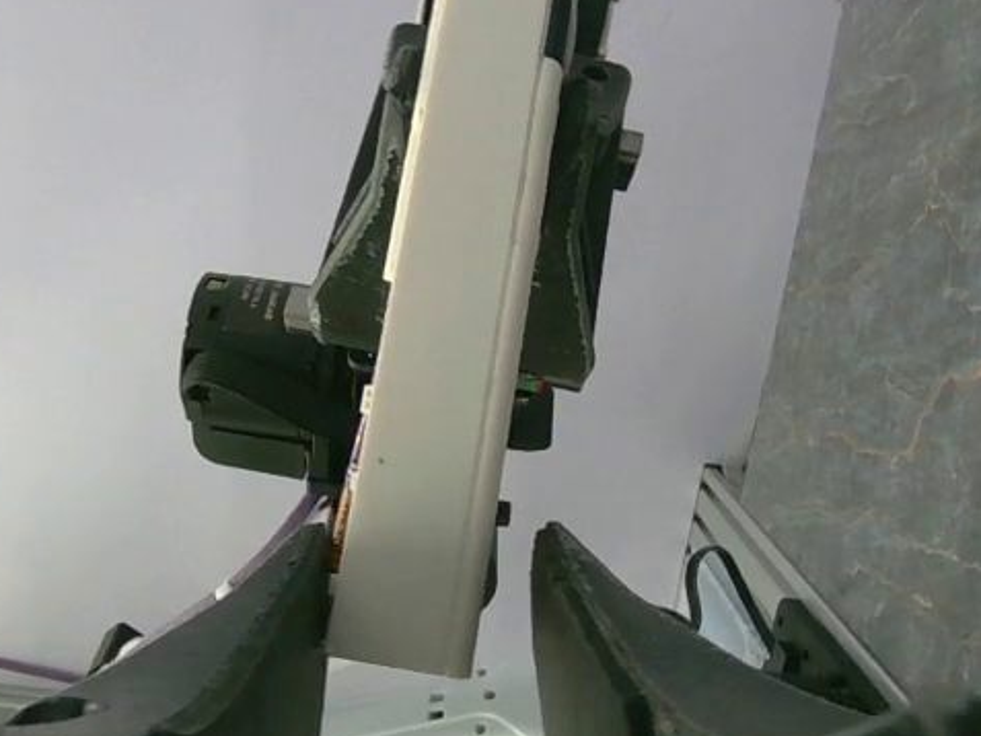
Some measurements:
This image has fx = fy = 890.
Under 1 centimeter from my fingertips to the narrow white bar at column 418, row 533? (yes/no)
Answer:
no
